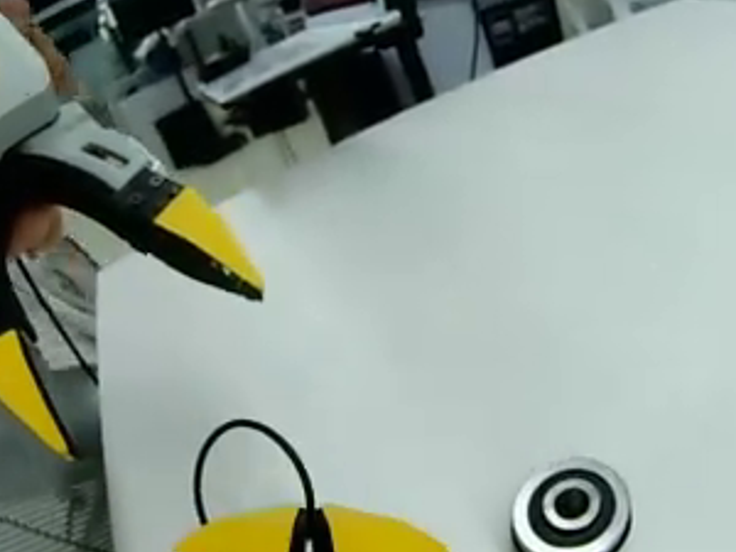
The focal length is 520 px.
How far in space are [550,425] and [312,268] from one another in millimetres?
216

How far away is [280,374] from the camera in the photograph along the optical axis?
0.936 ft

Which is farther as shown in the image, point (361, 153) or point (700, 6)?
point (700, 6)

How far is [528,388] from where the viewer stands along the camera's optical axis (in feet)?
0.74

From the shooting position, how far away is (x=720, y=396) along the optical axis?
0.596ft

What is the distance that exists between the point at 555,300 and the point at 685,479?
12.7 cm

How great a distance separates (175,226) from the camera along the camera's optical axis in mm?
172

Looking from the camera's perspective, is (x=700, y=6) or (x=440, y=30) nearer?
(x=700, y=6)

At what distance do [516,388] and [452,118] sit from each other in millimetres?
393

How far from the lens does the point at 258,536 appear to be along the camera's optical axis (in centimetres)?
8.6

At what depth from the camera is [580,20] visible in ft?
5.54

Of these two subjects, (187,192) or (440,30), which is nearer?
(187,192)

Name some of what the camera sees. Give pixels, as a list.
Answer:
- thin rubber ring [256, 425]

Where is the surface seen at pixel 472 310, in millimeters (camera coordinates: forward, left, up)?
(283, -58, -19)

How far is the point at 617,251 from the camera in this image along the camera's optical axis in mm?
282

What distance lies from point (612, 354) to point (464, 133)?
0.33 meters

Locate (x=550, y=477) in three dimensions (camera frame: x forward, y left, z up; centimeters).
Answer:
(16.4, -6.5, -7.0)

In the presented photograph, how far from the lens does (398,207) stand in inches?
16.26
